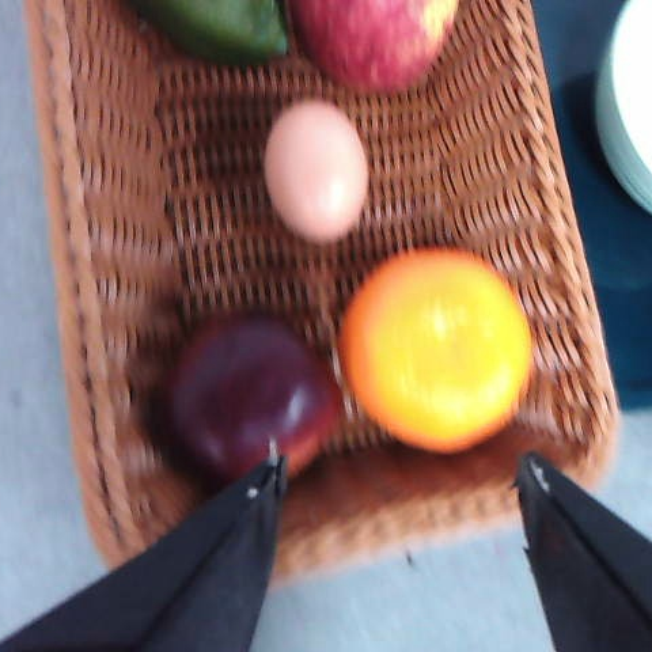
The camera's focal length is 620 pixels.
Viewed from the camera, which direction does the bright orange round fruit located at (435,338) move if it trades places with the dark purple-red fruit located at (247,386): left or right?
left
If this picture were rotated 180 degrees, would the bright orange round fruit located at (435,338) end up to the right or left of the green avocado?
left
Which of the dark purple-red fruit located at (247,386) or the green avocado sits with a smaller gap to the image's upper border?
the green avocado
